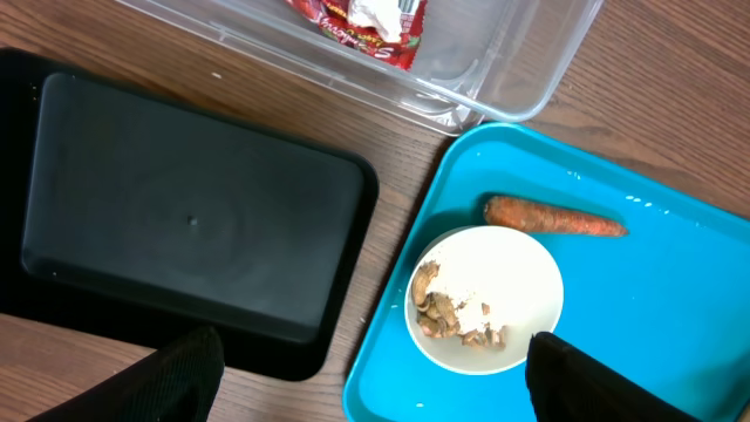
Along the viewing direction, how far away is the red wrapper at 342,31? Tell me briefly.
Approximately 10.0 inches.
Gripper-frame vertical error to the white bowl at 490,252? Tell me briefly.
It's 3.5 inches down.
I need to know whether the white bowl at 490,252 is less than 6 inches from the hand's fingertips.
No
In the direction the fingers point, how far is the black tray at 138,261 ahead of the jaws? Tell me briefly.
7.5 inches.
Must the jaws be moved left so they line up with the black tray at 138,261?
Yes
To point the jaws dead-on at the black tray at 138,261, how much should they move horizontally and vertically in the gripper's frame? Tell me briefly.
Shift 7.7 inches to the left and 4.0 inches down.
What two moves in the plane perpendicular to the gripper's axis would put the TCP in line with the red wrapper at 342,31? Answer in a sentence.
The gripper should go 0.9 inches to the left and 2.7 inches up.
